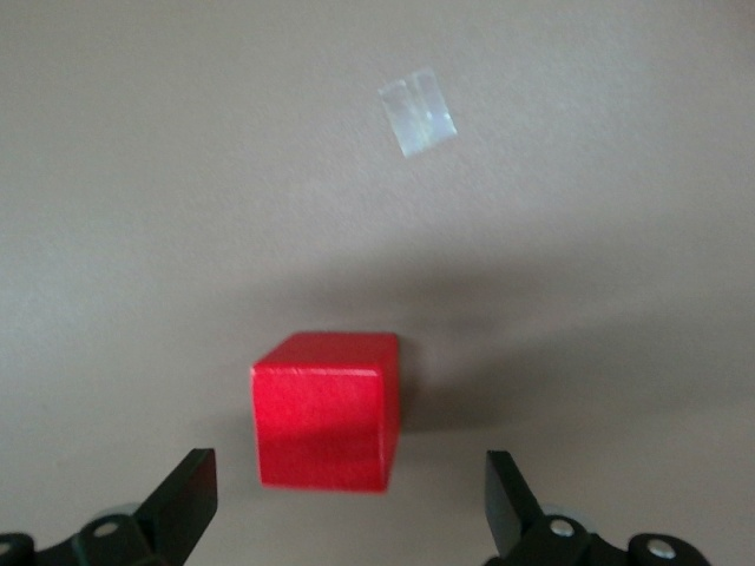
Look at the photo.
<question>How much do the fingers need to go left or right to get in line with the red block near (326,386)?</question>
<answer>Left by 0.8 centimetres.</answer>
